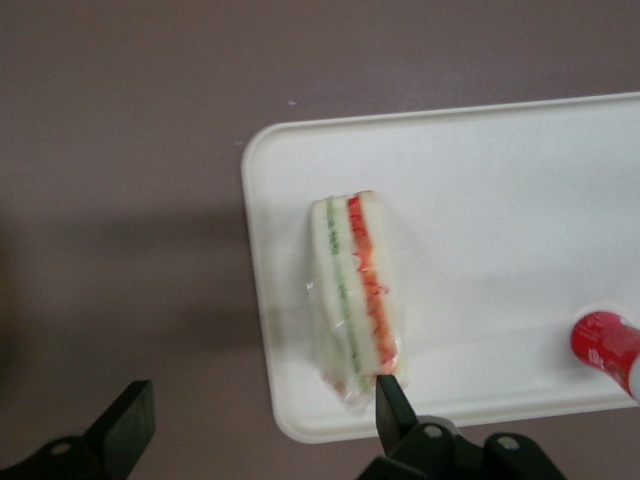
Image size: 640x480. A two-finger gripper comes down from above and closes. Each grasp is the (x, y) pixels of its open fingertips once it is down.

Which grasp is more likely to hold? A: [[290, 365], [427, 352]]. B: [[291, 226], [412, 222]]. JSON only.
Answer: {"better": "A", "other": "slips"}

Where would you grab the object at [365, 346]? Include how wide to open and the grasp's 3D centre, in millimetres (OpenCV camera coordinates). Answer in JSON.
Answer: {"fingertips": [[289, 312], [426, 311]], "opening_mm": 87, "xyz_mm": [23, 43, 246]}

